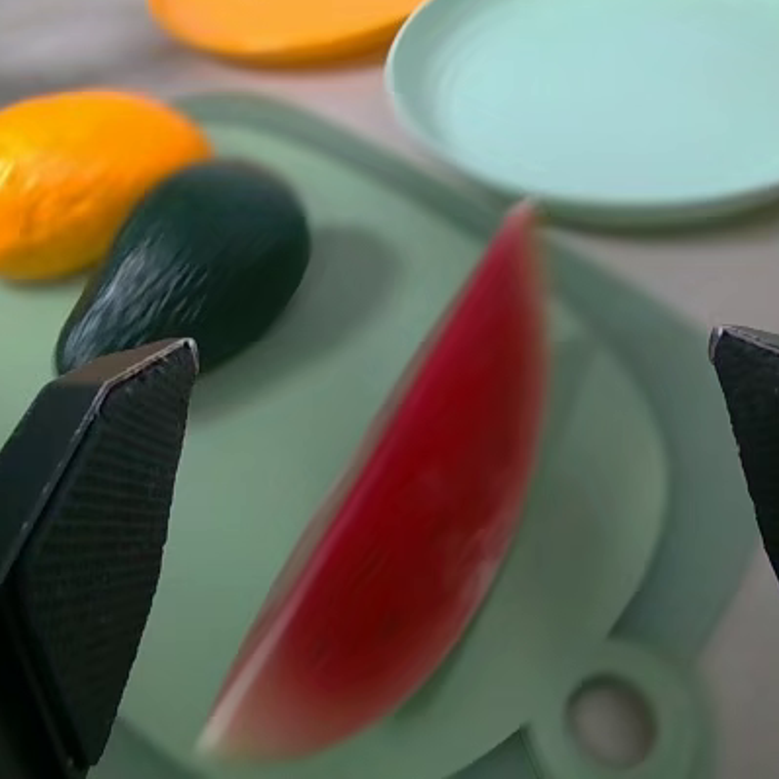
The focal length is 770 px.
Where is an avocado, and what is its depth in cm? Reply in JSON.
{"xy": [205, 262], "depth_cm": 22.0}
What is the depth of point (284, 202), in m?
0.24
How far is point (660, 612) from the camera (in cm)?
16.1
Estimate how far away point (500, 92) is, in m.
0.31
